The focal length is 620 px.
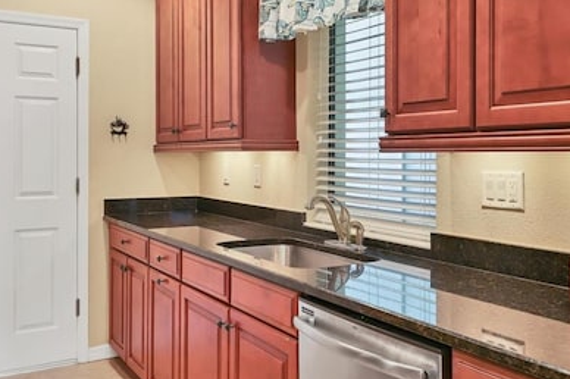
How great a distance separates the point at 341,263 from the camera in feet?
8.24

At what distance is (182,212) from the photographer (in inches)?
162

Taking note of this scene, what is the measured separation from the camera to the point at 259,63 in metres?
2.97

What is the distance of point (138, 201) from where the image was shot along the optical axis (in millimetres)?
4046

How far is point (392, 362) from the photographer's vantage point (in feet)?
5.15

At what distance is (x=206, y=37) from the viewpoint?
3235mm

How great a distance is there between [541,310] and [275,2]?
1.85 meters

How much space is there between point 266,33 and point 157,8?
1407 millimetres

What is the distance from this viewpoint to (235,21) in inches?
116

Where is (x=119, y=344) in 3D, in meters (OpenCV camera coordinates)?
(-0.99, 0.92, 3.78)

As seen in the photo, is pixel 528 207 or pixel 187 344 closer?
pixel 528 207

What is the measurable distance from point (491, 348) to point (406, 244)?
44.1 inches

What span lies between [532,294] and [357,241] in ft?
3.01

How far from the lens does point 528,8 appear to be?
148 centimetres

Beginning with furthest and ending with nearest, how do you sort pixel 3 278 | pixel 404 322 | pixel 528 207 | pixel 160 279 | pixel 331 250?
pixel 3 278 → pixel 160 279 → pixel 331 250 → pixel 528 207 → pixel 404 322

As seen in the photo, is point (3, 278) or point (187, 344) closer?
point (187, 344)

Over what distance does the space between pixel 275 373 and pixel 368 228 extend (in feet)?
2.63

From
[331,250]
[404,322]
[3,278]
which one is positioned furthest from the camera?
[3,278]

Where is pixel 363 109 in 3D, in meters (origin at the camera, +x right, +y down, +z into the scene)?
(0.35, -0.35, 2.70)

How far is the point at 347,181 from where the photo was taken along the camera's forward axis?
2.83m

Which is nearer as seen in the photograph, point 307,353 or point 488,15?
point 488,15

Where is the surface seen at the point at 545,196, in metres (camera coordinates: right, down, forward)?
(0.78, 0.02, 1.85)

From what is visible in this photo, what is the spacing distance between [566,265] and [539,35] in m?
0.70
